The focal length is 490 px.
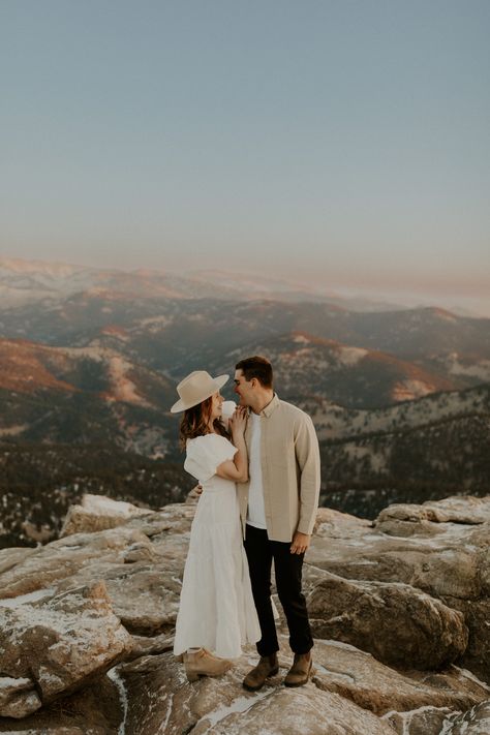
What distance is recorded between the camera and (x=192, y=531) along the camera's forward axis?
745 centimetres

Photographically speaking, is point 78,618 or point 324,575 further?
point 324,575

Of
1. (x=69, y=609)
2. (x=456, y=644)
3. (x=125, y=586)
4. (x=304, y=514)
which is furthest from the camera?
(x=125, y=586)

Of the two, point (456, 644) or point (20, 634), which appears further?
point (456, 644)

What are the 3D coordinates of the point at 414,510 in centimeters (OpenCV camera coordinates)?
(704, 595, 2045)

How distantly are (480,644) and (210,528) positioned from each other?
7.79m

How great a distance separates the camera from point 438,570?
12.3 m

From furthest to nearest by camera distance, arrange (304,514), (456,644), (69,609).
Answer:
(456,644) → (69,609) → (304,514)

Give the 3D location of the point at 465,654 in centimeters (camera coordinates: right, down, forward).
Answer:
(483, 629, 1074)

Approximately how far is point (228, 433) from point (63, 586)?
27.6 feet

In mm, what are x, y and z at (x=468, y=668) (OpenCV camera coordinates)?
(4806, 6460, 10539)

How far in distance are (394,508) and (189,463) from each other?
16393 mm

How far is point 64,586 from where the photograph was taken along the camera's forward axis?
12.6m

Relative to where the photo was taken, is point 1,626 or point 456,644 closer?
point 1,626

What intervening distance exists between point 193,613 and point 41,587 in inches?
316

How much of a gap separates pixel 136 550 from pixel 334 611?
7669mm

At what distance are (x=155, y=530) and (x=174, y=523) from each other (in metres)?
1.29

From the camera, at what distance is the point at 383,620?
34.0ft

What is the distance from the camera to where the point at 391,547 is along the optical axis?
49.8ft

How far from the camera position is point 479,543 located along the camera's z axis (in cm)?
1370

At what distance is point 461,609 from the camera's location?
11.3 metres

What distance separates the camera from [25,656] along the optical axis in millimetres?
7094

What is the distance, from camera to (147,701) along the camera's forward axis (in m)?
7.46
